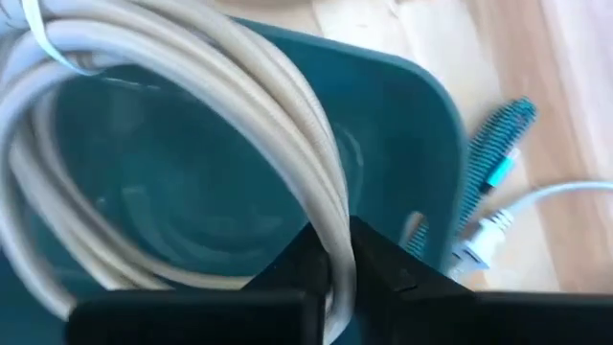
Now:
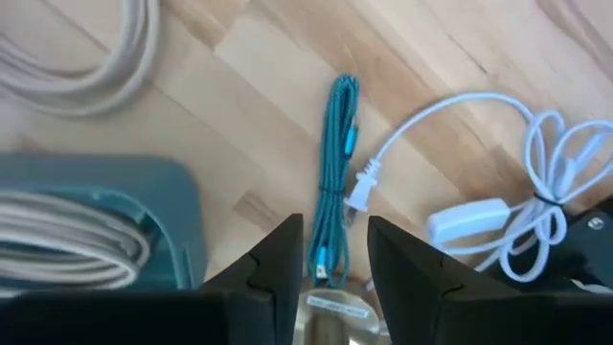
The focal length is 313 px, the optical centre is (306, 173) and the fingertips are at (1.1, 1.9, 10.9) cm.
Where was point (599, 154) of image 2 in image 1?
out of view
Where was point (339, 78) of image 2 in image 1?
[518, 99]
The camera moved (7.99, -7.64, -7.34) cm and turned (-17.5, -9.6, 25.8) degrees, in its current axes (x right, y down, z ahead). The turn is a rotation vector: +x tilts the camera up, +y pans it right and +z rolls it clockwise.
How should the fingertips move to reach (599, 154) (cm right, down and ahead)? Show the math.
Same point in image 1: out of view, so can't triangulate
Depth ~ 22.1 cm
Right of the camera ~ 20.9 cm
Down from the camera ~ -1.4 cm
From the fingertips = (right, down, depth) - fingertips = (20.9, -1.4, 22.1) - (1.1, 1.9, 10.9) = (19.8, -3.3, 11.2) cm
Between the fingers? no
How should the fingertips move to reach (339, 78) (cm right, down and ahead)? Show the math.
Same point in image 1: (518, 99)
Lens distortion: small
Corrected for the turn = (518, 99) rotated by (17.5, 9.6, -25.8) degrees = (558, -171)
Shift in y = -171 - 78 = -249 px
Pixels from centre = -171 - 173 = -344 px
Depth = (focal length * move down - pixels from centre * move ahead) / shift = (313 * (-7.64) - (-344) * (-7.34)) / (-249) = (-2391.32 - 2524.96) / (-249) = -4916.28 / (-249) = 19.7 cm
Right of the camera = (x - centre x) * depth / focal length = (339 - 306) * 19.7 / 313 = 2.1 cm
Down from the camera = (y - centre y) * depth / focal length = (78 - 173) * 19.7 / 313 = -6.0 cm
From the fingertips = (right, down, depth) - fingertips = (2.1, -6.0, 19.7) - (1.1, 1.9, 10.9) = (1.0, -7.9, 8.8) cm
Between the fingers? no
